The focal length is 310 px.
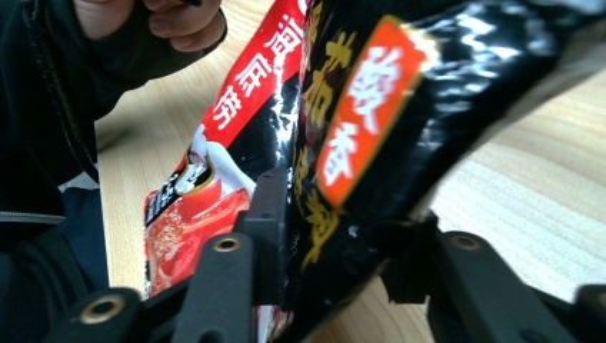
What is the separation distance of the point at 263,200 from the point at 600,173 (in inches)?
6.11

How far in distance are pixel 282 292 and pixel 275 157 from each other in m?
0.052

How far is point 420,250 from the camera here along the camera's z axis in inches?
2.99

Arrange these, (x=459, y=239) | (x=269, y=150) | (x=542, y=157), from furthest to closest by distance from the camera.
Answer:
(x=542, y=157) → (x=269, y=150) → (x=459, y=239)

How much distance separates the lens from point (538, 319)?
0.049 m

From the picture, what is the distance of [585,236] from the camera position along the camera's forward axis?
126mm

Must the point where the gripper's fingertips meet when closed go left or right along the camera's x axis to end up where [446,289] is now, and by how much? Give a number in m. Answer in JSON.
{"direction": "right", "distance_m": 0.023}

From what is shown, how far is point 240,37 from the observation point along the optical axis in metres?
0.375

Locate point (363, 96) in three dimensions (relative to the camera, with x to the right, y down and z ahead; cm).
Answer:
(1.0, -1.2, 4.9)

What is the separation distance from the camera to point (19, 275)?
259mm

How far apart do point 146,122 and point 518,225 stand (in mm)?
326

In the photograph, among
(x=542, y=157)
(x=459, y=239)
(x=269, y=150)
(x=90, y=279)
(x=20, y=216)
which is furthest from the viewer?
(x=20, y=216)

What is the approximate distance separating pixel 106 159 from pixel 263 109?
25.4 cm

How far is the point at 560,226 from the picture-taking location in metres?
0.131

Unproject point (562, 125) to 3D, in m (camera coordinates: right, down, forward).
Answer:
(0.134, -0.024, 0.159)

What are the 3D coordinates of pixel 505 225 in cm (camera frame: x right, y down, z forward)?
(9.1, 2.4, 13.9)

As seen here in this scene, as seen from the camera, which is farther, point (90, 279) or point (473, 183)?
point (90, 279)

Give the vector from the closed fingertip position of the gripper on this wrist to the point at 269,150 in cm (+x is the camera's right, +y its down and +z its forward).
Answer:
(-2.1, -1.4, 0.3)

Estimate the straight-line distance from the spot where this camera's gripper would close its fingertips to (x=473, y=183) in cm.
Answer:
8.9

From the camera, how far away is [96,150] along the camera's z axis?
1.088 feet

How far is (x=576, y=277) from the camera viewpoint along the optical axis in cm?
11.8

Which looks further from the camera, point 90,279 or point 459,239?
point 90,279

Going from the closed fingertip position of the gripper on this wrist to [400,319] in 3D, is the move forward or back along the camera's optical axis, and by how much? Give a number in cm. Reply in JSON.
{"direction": "forward", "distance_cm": 1.9}

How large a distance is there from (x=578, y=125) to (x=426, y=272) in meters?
0.143

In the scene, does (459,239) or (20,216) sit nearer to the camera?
(459,239)

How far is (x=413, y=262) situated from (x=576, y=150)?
13.1cm

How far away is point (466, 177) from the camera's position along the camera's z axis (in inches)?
6.28
